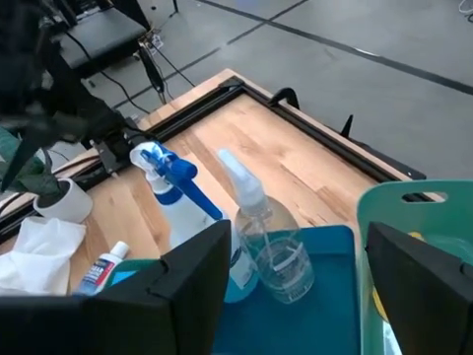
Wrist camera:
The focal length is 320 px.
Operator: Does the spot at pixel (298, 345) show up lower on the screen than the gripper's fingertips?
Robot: Yes.
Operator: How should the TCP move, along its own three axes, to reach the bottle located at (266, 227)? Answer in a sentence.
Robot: Measured from the fingertips in the gripper's frame, the bottle located at (266, 227) lies 1.6 cm left, 13.1 cm down and 23.9 cm forward.
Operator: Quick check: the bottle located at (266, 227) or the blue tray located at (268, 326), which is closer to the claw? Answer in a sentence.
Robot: Weighing the bottle located at (266, 227) against the blue tray located at (268, 326), the one closer to the hand is the bottle.
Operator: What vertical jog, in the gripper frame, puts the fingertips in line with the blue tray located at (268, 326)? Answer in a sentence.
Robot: The gripper's vertical error to the blue tray located at (268, 326), expressed in its own frame, is 31.9 cm down.
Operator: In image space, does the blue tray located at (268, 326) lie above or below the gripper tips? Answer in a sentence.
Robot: The blue tray located at (268, 326) appears below the gripper tips in the shot.
